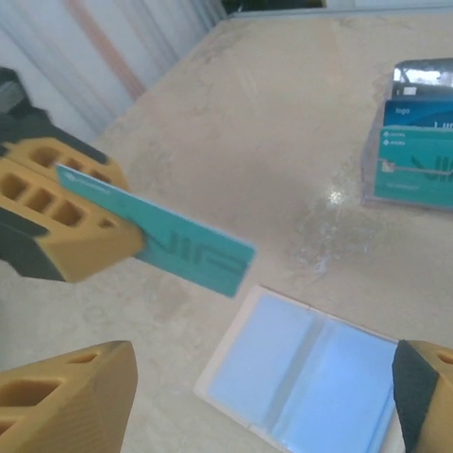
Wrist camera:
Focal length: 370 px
(1) How far is the teal credit card at <428, 165> beyond where the jaws currently end, along the gripper axis, in millimetres? Number only.
Solution: 235
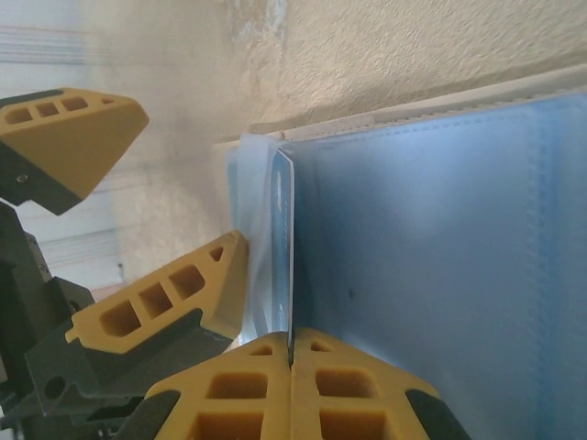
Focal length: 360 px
(2) How far is the blue VIP card at <282, 170> beyond where the jaws currently end, along the gripper axis, in millimetres? Number only.
Solution: 45
